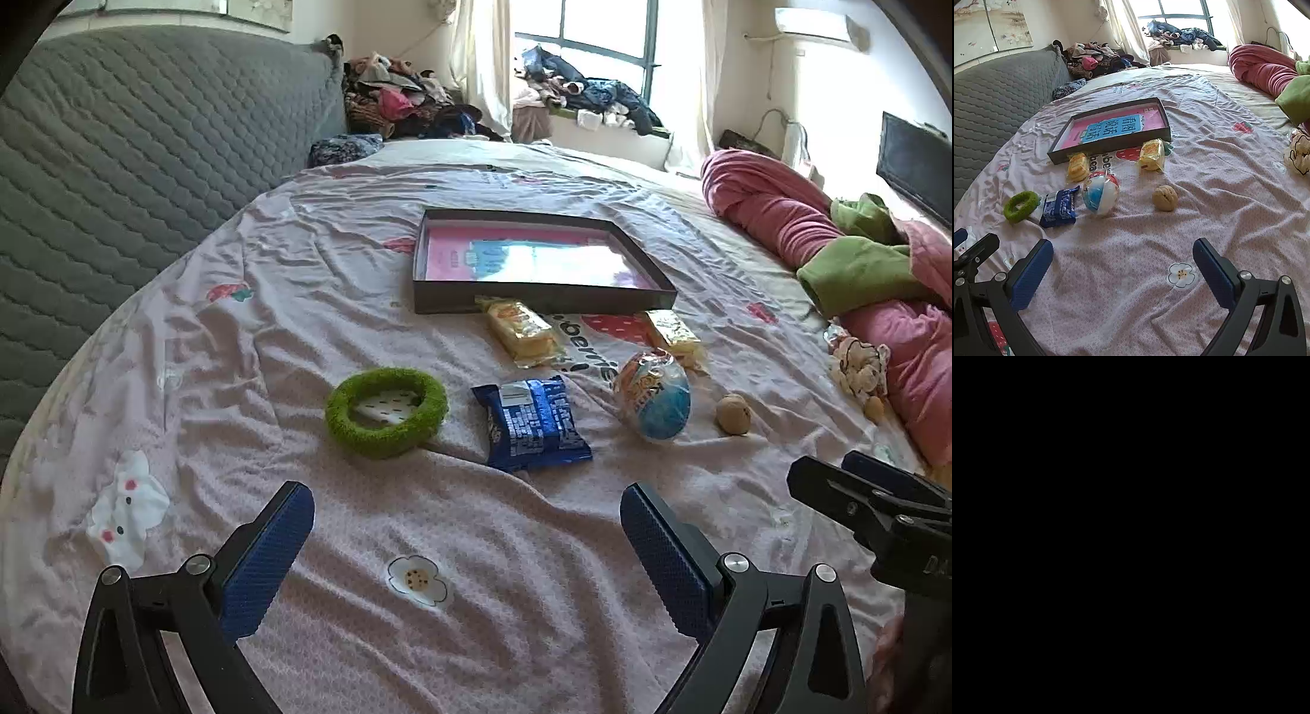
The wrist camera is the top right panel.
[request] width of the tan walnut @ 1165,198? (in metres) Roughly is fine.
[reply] It measures about 0.03 metres.
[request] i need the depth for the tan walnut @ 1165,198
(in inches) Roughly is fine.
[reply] That's 8 inches.
